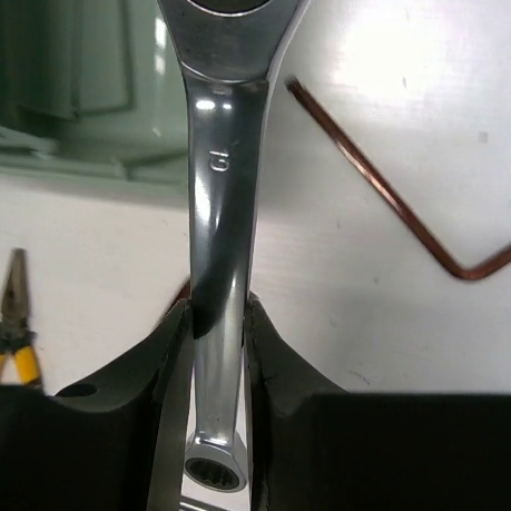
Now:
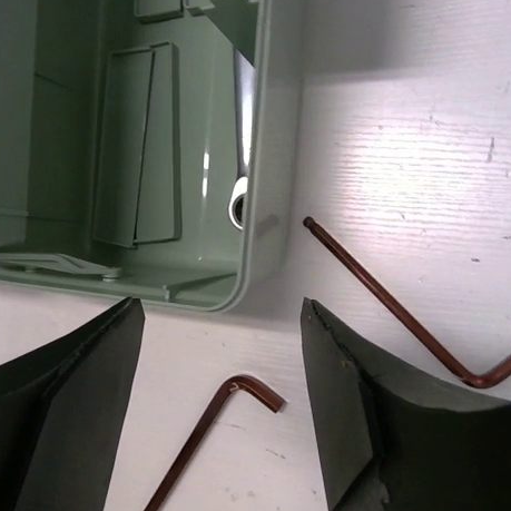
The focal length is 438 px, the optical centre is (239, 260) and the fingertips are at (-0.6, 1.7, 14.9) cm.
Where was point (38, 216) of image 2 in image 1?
out of view
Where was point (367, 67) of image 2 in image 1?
out of view
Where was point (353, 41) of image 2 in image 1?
out of view
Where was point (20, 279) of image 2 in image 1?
out of view
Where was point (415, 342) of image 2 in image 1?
[404, 232]
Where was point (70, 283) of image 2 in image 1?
out of view
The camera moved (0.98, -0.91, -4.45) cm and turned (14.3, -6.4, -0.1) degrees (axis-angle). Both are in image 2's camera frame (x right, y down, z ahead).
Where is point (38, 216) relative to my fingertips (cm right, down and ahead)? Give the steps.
Match in image 1: out of view, so can't triangulate
Depth ≈ 33.2 cm
Right of the camera ≈ -15.4 cm
Down from the camera ≈ -3.4 cm
Offset = (right, down, depth) - fingertips = (-15.4, -3.4, 33.2) - (-0.6, 1.7, 14.9) = (-14.8, -5.1, 18.3) cm
Would the fingertips close on that exact spot? no
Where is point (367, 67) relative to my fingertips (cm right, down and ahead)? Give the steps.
Match in image 1: out of view, so can't triangulate
Depth ≈ 29.6 cm
Right of the camera ≈ 8.8 cm
Down from the camera ≈ -13.2 cm
Offset = (right, down, depth) - fingertips = (8.8, -13.2, 29.6) - (-0.6, 1.7, 14.9) = (9.4, -14.9, 14.7) cm
Would the fingertips close on that exact spot? no
